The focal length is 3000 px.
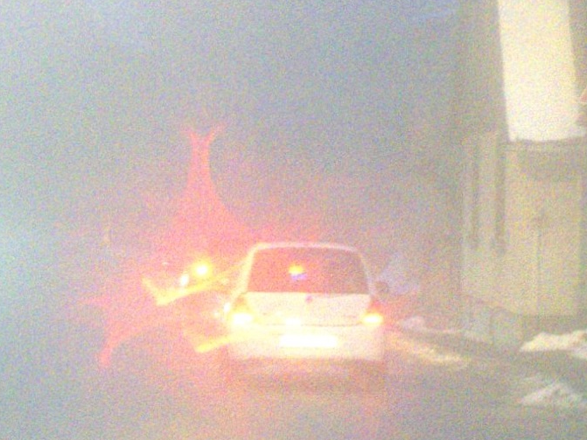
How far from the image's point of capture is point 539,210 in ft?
120

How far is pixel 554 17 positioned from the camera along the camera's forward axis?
37361 millimetres

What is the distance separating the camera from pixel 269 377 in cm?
2846

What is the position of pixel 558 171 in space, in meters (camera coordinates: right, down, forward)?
(3.20, -0.57, 36.27)

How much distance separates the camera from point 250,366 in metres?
28.5

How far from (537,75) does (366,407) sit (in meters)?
9.45

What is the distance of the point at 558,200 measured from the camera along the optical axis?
1429 inches

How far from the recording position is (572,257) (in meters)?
36.2

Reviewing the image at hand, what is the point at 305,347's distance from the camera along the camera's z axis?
1116 inches

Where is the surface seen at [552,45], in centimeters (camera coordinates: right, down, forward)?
(319, -214, 3710)

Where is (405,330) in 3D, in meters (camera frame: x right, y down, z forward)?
(1.07, 1.04, 28.48)

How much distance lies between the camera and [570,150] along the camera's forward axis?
32.9 metres

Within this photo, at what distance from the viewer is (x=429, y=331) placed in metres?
28.5
